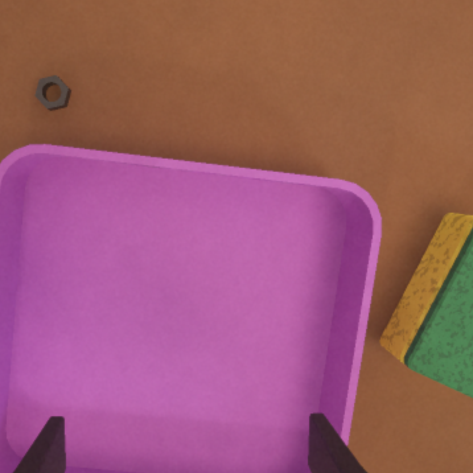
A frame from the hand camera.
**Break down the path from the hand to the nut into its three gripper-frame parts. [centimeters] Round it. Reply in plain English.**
6 centimetres to the left, 12 centimetres up and 8 centimetres forward, relative to the hand.

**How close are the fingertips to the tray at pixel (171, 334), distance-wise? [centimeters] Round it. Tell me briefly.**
8 centimetres away.

